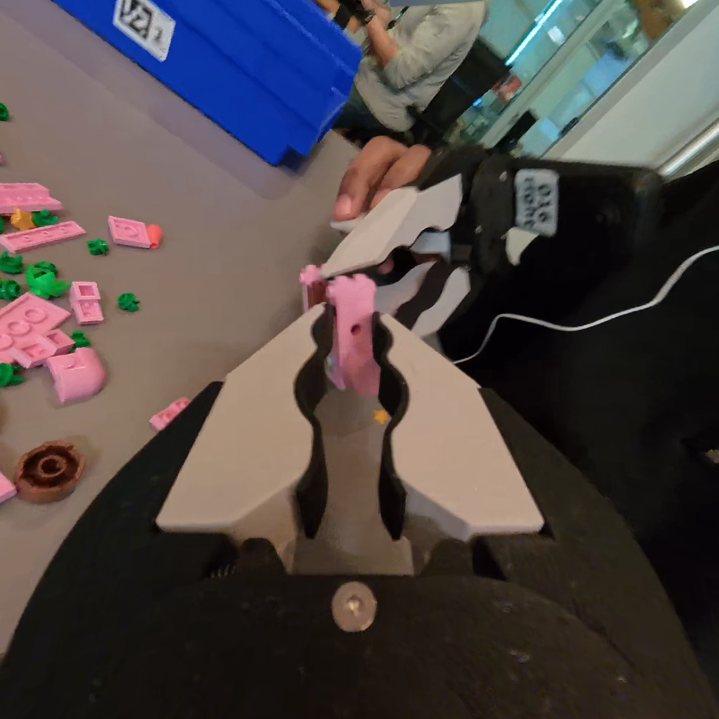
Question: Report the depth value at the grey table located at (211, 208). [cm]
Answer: 25.1 cm.

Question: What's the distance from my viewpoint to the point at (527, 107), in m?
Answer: 3.642 m.

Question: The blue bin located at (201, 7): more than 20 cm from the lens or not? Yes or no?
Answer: Yes.

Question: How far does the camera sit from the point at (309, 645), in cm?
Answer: 4.8 cm.

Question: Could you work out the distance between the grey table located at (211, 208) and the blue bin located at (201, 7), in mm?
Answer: 157 mm.

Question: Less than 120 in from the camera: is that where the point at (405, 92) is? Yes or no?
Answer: Yes.

